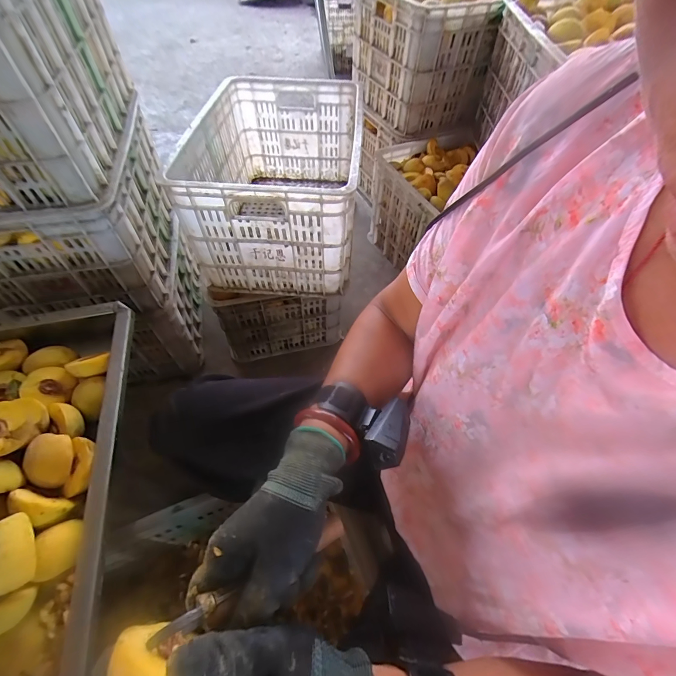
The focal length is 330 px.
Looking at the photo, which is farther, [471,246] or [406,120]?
[406,120]

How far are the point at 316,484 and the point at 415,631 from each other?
0.138m

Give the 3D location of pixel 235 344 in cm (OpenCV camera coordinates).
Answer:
(-28.2, 1.8, 91.8)

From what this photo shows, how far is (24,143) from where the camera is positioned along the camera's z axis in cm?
45.3

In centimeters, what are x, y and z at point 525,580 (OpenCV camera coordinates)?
(13.3, 17.2, 23.8)

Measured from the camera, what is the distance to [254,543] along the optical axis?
0.227m

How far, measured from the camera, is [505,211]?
0.230 meters

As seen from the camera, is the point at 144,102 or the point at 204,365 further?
the point at 144,102

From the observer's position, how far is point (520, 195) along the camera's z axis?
8.69 inches

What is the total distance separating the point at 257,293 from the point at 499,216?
624 mm

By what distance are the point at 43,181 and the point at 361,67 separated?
33.13 inches

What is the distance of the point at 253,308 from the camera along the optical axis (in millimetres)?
821

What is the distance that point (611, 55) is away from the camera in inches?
7.77

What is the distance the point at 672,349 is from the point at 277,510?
248 millimetres

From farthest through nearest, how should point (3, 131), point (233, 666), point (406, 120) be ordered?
point (406, 120)
point (3, 131)
point (233, 666)

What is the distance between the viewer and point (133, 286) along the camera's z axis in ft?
2.278

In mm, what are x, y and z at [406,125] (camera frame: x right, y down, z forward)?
(182, -567, 891)

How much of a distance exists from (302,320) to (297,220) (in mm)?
354

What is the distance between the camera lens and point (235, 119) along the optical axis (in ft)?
2.943

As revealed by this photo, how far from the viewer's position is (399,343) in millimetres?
346

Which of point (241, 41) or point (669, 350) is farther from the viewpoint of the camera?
point (241, 41)

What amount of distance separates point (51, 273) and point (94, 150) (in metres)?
0.253

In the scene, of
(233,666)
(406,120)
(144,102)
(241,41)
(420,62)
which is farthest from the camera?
(241,41)
